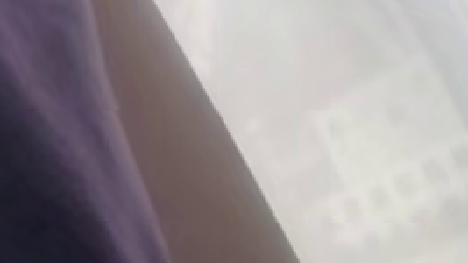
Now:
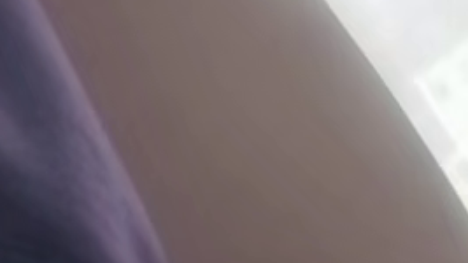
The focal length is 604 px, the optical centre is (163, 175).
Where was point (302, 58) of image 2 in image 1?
[157, 118]
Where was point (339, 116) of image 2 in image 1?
[187, 177]
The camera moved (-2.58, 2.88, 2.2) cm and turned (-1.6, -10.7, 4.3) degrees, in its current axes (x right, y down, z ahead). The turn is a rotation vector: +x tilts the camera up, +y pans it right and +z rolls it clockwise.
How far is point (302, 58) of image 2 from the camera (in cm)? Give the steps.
Match in image 1: (157, 118)
Lens distortion: too large to triangulate
Depth ≈ 45.4 cm
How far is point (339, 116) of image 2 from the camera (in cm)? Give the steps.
Match in image 1: (187, 177)
Lens distortion: too large to triangulate
Depth ≈ 44.3 cm
